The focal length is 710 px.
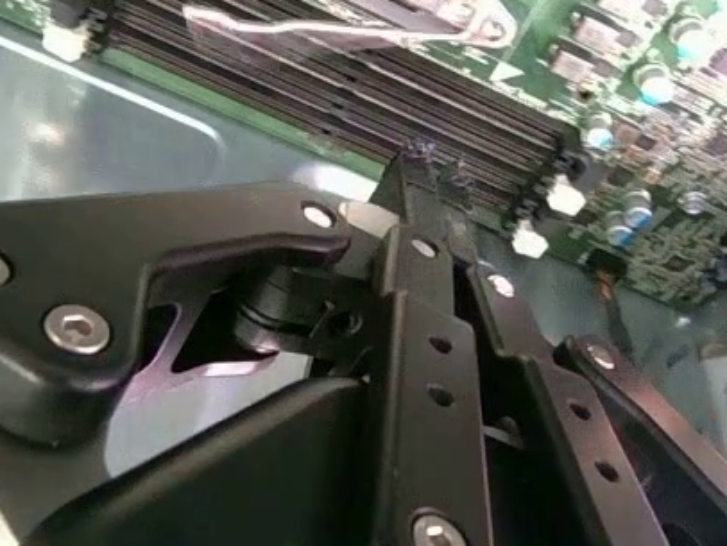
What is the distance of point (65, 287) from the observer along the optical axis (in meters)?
0.076

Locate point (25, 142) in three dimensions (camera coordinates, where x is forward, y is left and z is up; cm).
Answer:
(18.8, 9.0, 3.5)

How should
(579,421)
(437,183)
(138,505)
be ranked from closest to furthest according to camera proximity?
(138,505)
(579,421)
(437,183)

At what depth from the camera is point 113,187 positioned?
0.629 feet

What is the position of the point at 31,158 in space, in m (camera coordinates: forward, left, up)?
(0.186, 0.088, 0.030)

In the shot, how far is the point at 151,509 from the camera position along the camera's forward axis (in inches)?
2.45

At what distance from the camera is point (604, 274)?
243mm

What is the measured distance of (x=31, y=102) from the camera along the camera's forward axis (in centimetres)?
19.6

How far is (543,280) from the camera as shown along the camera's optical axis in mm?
236

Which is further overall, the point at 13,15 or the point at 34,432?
the point at 13,15

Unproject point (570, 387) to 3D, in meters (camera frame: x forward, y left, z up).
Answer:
(0.098, -0.028, -0.016)

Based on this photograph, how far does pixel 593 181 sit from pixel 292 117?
0.297 ft

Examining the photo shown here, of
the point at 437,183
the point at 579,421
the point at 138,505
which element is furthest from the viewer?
the point at 437,183

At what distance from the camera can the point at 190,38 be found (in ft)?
0.660

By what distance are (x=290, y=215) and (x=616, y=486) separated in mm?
59

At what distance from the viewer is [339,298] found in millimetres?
112

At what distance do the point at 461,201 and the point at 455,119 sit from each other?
0.065 meters

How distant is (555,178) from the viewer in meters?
0.206

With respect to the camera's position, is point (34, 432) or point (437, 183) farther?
point (437, 183)

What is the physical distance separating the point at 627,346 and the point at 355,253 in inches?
5.53

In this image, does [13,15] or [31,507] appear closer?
[31,507]

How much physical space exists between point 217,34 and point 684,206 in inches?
5.89

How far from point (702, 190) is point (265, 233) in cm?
16.5
